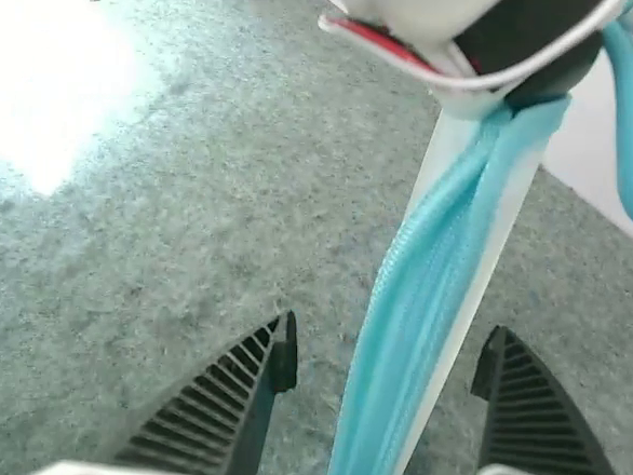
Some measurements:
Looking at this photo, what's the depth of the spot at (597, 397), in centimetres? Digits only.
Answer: 31.8
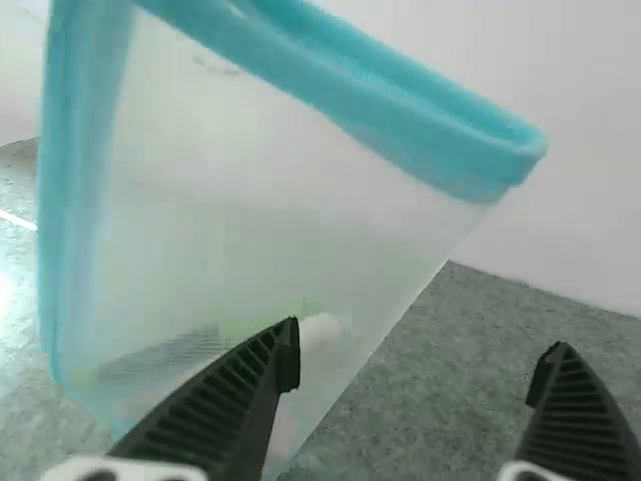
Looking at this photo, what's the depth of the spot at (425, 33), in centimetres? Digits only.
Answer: 38.2
